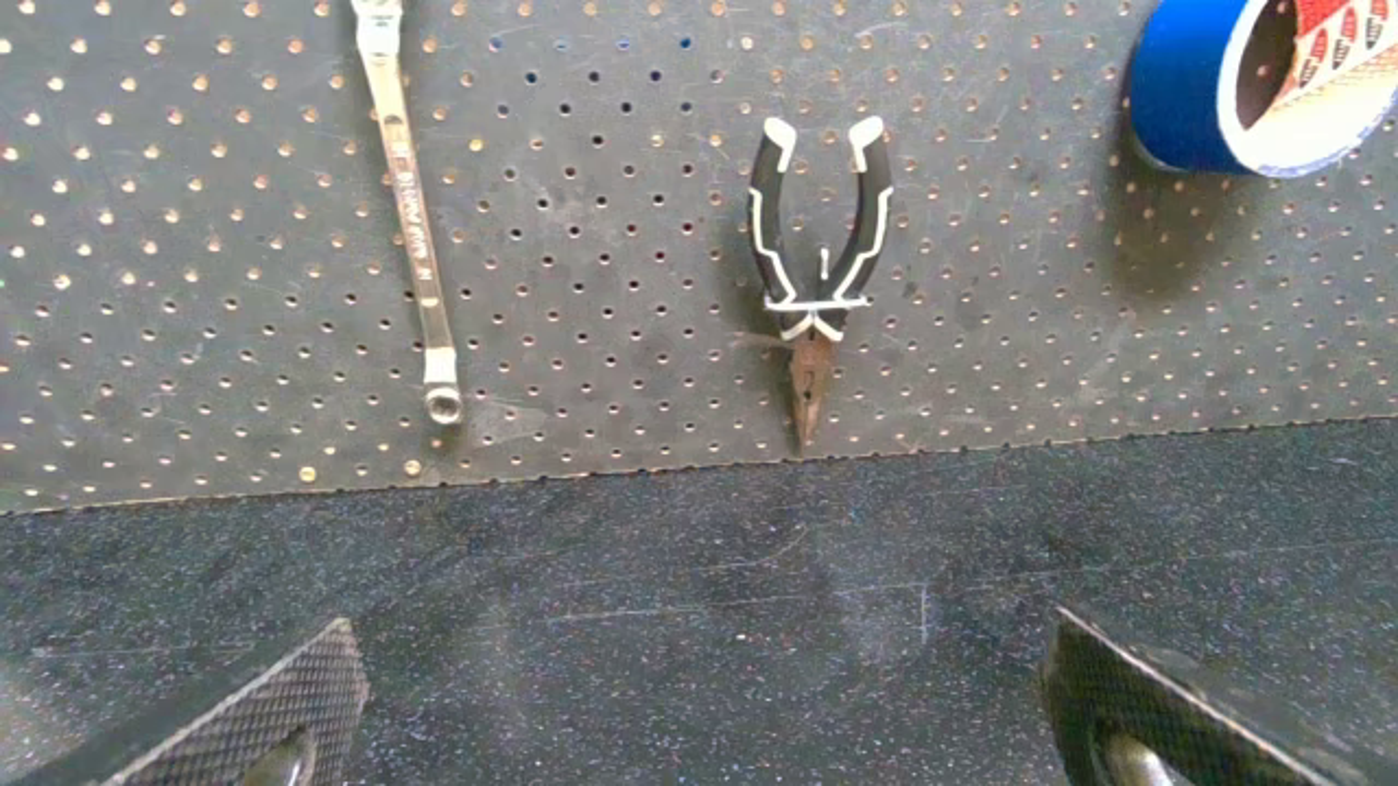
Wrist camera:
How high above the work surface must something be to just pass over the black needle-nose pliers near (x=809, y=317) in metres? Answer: 0.170 metres
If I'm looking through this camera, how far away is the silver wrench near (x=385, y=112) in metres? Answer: 0.280 metres
